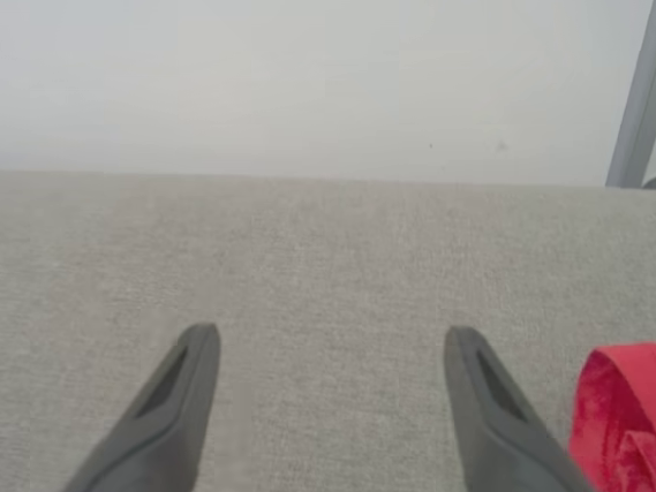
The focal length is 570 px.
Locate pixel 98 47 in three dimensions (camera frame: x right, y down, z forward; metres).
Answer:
(-0.213, -0.184, 0.526)

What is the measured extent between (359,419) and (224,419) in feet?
0.173

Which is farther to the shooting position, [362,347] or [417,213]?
[417,213]

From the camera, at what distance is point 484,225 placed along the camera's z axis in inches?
12.93

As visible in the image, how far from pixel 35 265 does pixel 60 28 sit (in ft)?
1.012

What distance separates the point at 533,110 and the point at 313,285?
328 mm

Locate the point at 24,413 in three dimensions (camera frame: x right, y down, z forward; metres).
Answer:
(-0.123, 0.068, 0.230)

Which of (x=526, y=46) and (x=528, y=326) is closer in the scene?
(x=528, y=326)

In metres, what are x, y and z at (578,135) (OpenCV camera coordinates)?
(0.229, -0.101, 0.521)

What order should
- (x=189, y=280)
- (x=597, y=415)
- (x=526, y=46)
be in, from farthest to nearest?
(x=526, y=46) → (x=189, y=280) → (x=597, y=415)

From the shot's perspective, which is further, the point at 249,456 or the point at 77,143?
the point at 77,143

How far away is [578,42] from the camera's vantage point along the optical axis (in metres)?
0.472

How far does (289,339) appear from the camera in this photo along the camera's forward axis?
25.5 cm

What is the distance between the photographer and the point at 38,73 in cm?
54.6

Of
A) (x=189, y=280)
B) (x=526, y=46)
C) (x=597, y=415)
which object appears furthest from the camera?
(x=526, y=46)

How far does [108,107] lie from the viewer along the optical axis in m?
0.560

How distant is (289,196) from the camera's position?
1.190ft

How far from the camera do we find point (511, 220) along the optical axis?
333 millimetres

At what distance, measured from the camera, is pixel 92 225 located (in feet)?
1.123

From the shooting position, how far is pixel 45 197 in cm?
37.9

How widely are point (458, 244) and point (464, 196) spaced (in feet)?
0.188

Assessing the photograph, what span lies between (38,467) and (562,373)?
0.684 ft

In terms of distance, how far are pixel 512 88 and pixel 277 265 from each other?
0.315m
